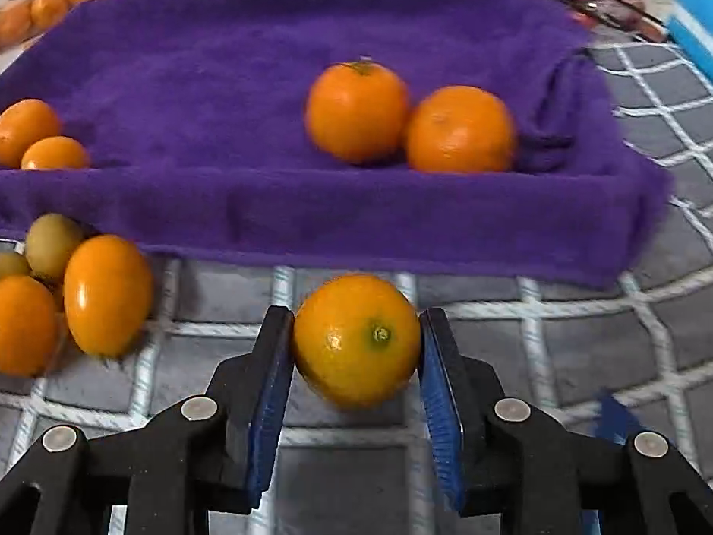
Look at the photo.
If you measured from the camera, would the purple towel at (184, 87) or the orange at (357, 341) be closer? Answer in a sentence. When the purple towel at (184, 87) and the orange at (357, 341) are compared by distance to the camera, the closer is the orange.
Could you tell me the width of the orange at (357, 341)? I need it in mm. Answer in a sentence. The true width of the orange at (357, 341) is 30 millimeters.
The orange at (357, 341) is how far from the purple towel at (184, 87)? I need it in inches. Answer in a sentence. The purple towel at (184, 87) and the orange at (357, 341) sit about 8.0 inches from each other.
